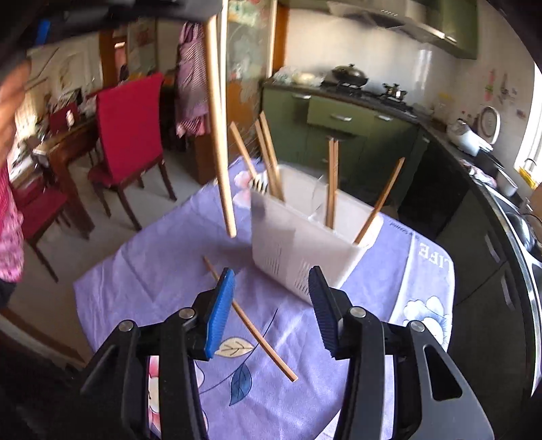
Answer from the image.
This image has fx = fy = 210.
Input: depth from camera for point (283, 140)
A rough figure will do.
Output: 67 inches
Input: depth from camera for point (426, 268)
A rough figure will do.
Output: 13 inches
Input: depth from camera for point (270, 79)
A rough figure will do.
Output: 57 inches
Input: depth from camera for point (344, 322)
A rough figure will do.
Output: 3 inches
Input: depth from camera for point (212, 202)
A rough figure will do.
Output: 17 inches
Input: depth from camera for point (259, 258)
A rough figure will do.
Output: 12 inches
